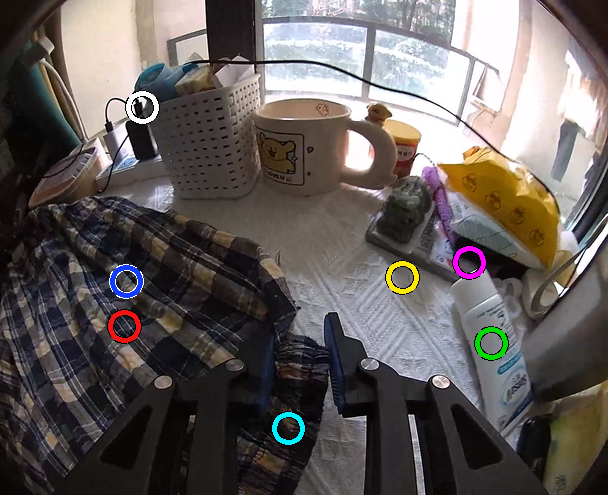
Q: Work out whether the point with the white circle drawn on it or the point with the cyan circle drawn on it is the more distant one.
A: the point with the white circle drawn on it
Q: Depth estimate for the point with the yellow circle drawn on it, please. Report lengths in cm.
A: 16.1 cm
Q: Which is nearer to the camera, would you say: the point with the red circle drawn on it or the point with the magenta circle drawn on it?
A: the point with the red circle drawn on it
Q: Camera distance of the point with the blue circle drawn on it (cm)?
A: 13.9 cm
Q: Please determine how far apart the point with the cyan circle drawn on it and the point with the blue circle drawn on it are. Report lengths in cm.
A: 14.9 cm
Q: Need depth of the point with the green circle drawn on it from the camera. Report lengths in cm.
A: 10.2 cm
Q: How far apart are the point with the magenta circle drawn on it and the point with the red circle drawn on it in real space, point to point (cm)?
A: 25.5 cm
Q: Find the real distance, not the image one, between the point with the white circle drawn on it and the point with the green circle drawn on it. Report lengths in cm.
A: 43.9 cm
